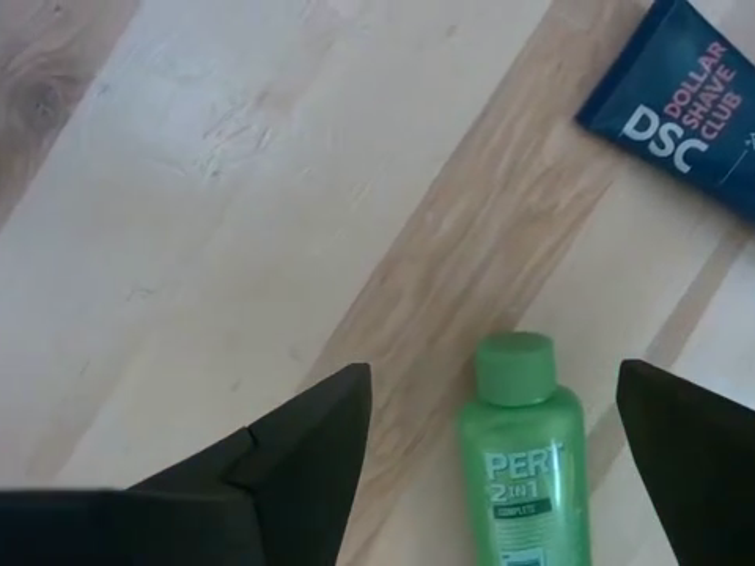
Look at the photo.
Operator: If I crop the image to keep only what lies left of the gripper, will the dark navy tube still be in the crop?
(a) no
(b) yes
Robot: (a) no
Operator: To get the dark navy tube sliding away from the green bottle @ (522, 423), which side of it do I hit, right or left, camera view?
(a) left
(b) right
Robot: (a) left
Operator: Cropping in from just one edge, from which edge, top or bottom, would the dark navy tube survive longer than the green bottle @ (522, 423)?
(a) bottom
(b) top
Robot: (a) bottom
